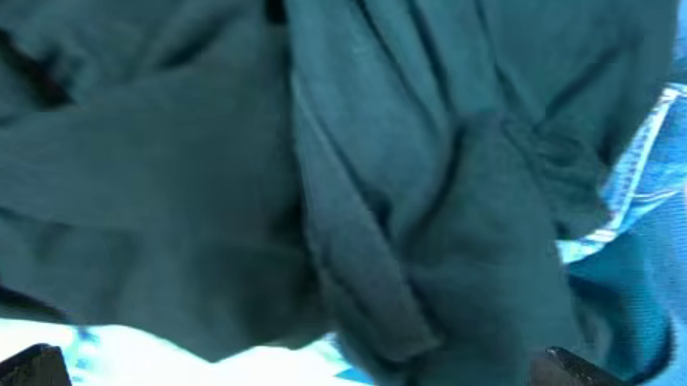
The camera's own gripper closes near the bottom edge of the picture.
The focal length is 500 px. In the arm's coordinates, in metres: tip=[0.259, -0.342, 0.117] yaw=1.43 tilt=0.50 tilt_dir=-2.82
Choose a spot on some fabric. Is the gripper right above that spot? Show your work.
Fabric: at (481, 62)
Spot straight below the gripper: (339, 310)
Offset right in the image ≈ 0.042 m
Offset up in the image ≈ 0.076 m
Image right, in the arm's axes = (cos(yaw), sin(yaw)) = (cos(1.43), sin(1.43)) = (0.140, 0.990)
Image up, in the arm's axes = (-sin(yaw), cos(yaw)) = (-0.990, 0.140)
Move = offset right * image right + offset up * image up = 0.042 * (0.140, 0.990) + 0.076 * (-0.990, 0.140) = (-0.069, 0.052) m
Goal = tip + move = (0.259, -0.342) + (-0.069, 0.052) = (0.190, -0.290) m
Distance to move = sqrt((-0.069)^2 + 0.052^2) = 0.086 m
Lined up (within 0.02 m)? 0.086 >= 0.02, so no
